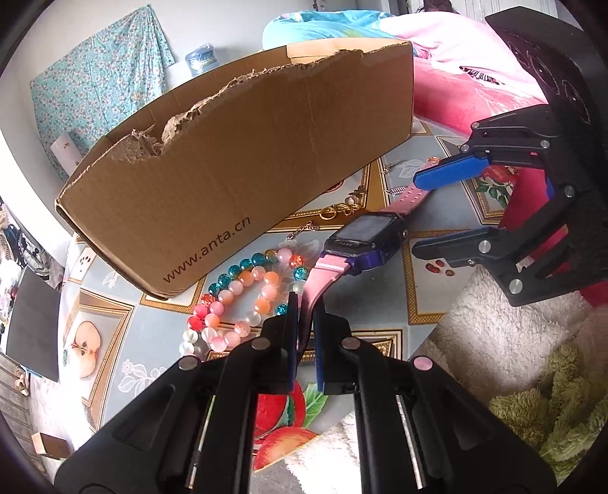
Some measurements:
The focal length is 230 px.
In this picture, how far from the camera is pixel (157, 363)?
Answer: approximately 0.125 m
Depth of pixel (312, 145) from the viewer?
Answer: approximately 0.157 m
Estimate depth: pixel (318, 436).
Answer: approximately 0.088 m
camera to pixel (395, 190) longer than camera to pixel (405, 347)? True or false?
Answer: true
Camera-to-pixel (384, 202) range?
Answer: approximately 0.177 m
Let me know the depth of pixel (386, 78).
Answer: approximately 0.154 m
